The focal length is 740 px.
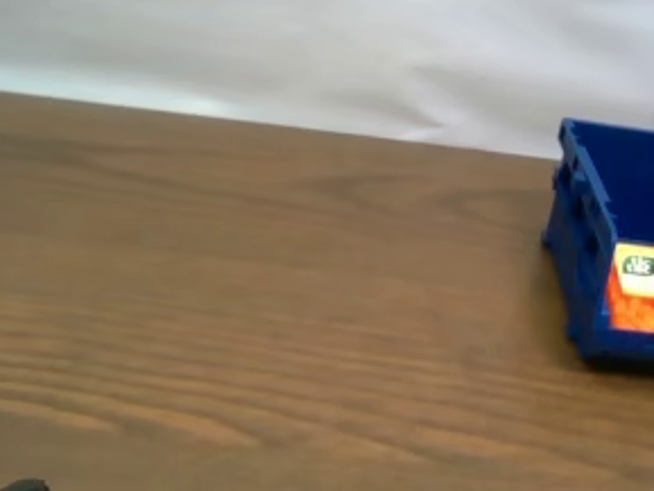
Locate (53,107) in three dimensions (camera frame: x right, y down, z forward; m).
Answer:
(-0.219, -0.111, 0.618)

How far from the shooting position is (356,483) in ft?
1.02

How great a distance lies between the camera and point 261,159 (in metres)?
0.57

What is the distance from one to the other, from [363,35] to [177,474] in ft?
1.22

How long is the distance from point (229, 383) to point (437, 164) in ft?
0.97

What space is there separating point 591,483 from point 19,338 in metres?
0.28

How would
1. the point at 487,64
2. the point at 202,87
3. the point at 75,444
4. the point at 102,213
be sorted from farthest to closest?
1. the point at 202,87
2. the point at 487,64
3. the point at 102,213
4. the point at 75,444

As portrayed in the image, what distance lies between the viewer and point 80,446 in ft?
1.05

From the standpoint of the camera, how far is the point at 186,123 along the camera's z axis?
0.62 metres

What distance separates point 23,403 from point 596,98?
448mm

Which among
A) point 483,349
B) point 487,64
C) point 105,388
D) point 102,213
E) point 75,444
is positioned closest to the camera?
point 75,444

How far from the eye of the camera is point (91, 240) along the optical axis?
18.03 inches

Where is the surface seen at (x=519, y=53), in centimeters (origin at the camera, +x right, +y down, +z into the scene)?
(14.7, -14.6, 54.8)

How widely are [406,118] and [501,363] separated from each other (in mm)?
269

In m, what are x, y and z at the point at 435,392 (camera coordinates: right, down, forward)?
(0.055, 0.074, 0.363)

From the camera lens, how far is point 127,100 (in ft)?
2.04

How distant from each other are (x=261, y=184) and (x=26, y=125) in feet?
0.64

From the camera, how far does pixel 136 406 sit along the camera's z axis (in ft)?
1.12

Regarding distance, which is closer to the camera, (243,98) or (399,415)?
(399,415)

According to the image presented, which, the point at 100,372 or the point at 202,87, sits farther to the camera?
the point at 202,87

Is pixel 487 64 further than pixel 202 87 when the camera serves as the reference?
No

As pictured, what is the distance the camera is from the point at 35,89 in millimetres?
627

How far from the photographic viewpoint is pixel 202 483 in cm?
30.7
